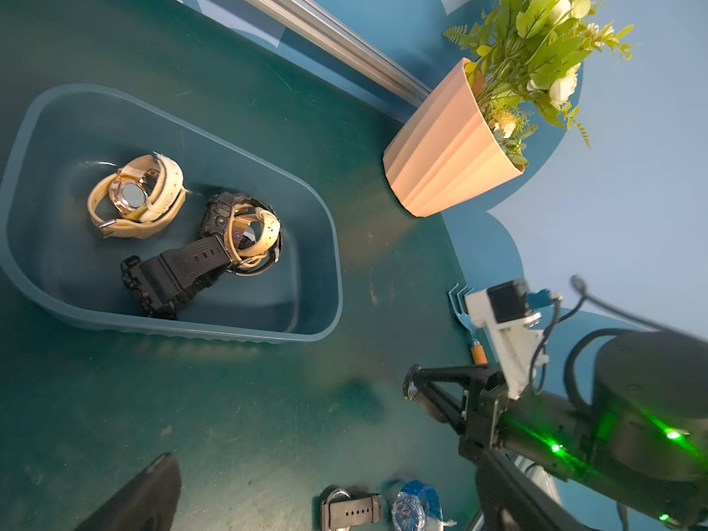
Let me know the depth of point (530, 141).
A) 64.6 cm
B) 16.0 cm
C) 40.6 cm
D) 25.5 cm
A)

Seen from the camera, which is farther off, point (6, 417) or point (205, 415)?
A) point (6, 417)
B) point (205, 415)
B)

what is the distance from camera to point (552, 30) minus the distance to point (336, 305)
A) 7.2 cm
B) 22.5 cm
C) 15.4 cm
D) 10.5 cm
C)

depth from camera for point (599, 168)
A) 58.4 cm
B) 85.8 cm
A)

Please tell me the depth of point (209, 240) as seen from the camera.
A) 39.4 cm
B) 20.9 cm
B)

